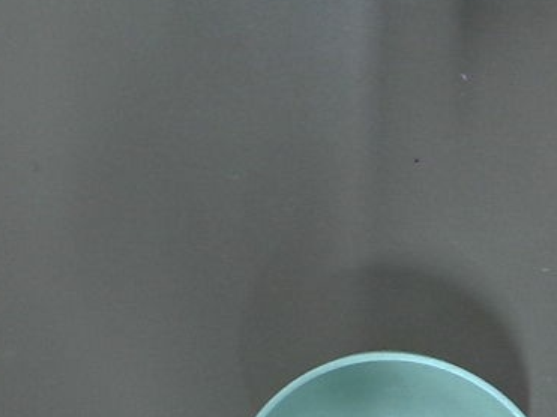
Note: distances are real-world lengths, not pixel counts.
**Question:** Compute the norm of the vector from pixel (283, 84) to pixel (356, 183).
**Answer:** 58 mm

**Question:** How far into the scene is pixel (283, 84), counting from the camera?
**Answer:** 324 mm

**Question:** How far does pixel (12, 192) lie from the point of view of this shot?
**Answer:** 346 mm

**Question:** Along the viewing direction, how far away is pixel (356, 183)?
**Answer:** 323 mm

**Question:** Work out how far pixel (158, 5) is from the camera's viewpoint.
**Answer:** 330 mm

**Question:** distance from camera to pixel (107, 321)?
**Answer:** 344 mm

